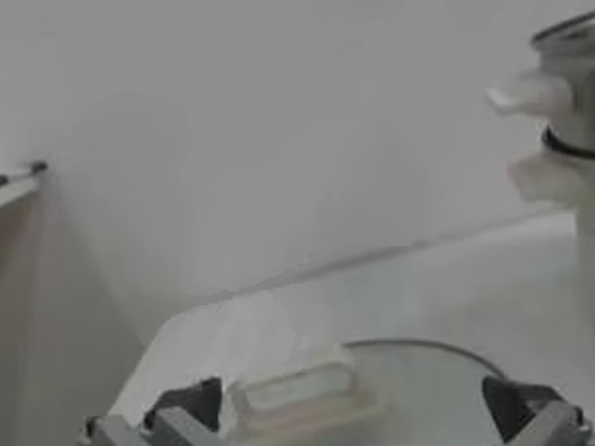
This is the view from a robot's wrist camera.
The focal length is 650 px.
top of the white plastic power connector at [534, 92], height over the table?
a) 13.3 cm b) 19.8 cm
b)
